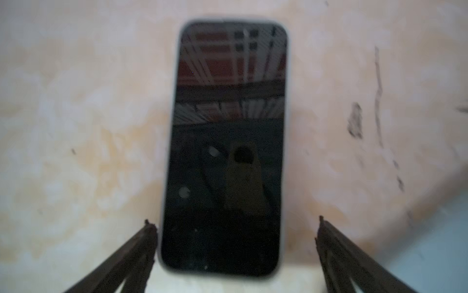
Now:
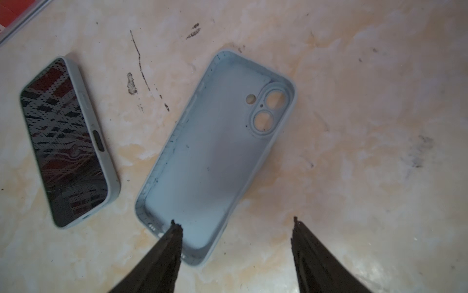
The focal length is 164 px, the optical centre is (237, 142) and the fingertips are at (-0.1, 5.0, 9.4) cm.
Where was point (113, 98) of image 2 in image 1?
[321, 123]
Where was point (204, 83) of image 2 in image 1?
out of view
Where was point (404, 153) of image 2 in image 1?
out of view
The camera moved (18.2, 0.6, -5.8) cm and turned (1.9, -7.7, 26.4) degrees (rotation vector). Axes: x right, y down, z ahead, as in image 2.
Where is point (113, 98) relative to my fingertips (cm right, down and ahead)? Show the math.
Match in image 1: (321, 123)
Lens distortion: small
Corrected for the turn = (321, 123) rotated by (-1.9, 7.7, -26.4) degrees = (332, 84)
Parallax in x = 332 - 113 = 219 px
Pixels from centre = 332 - 237 = 95 px
Depth = (focal length · move right - pixels from centre · move ahead) / parallax = (164 · 18.2 - 95 · (-5.8)) / 219 = (2984.8 - (-551)) / 219 = 3535.8 / 219 = 16.1 cm
Right of the camera ≈ -12.2 cm
Down from the camera ≈ -4.1 cm
From the fingertips = (right, down, depth) - fingertips = (-12.2, -4.1, 16.1) - (-0.1, 5.0, 9.4) = (-12.1, -9.1, 6.7) cm
Between the fingers? no
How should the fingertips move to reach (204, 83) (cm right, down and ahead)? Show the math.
Match in image 1: out of view, so can't triangulate
Depth by eye ≈ 13.8 cm
Right of the camera ≈ -2.8 cm
Down from the camera ≈ -4.7 cm
From the fingertips = (right, down, depth) - fingertips = (-2.8, -4.7, 13.8) - (-0.1, 5.0, 9.4) = (-2.7, -9.7, 4.4) cm
Between the fingers? no
